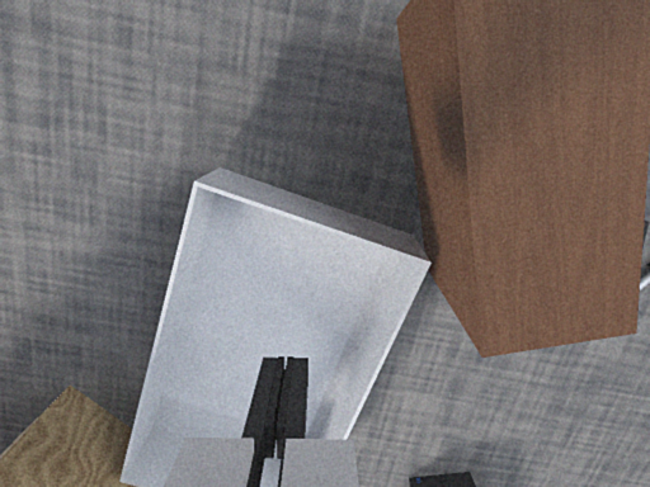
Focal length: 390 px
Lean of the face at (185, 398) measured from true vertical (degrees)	90
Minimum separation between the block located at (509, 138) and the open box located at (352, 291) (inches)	0.2
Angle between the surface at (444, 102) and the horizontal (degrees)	90
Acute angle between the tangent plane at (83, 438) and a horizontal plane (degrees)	90
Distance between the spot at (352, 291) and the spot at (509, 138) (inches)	4.9
